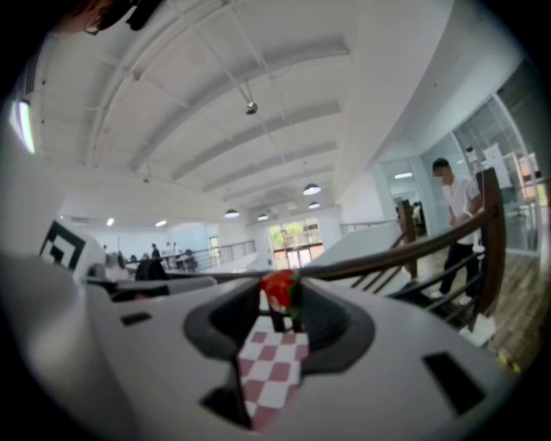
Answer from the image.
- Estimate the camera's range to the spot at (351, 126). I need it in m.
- 2.264 m
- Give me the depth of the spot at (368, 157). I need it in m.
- 1.997 m
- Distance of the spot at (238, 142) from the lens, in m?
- 3.079 m
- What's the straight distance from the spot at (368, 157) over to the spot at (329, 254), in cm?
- 192.3 cm
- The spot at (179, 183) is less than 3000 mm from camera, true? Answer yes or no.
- no
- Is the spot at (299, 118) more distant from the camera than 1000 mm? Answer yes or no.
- yes
